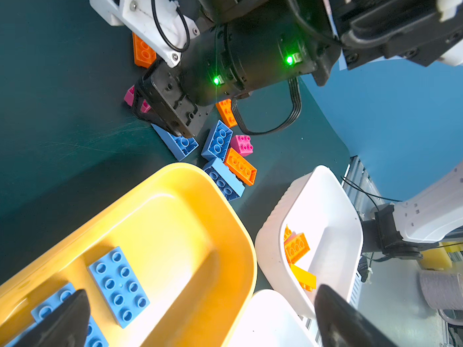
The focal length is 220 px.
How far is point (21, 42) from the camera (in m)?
0.248
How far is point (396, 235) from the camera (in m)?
0.402
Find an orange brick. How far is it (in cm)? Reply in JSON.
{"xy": [244, 170], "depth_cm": 37.8}
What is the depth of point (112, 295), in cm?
20.9
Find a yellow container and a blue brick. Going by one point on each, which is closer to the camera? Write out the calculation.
Yellow container: pixel (178, 231), depth ≈ 28.5 cm
Blue brick: pixel (111, 271), depth ≈ 21.4 cm
Depths: 21.4 < 28.5
Closer to the camera: blue brick
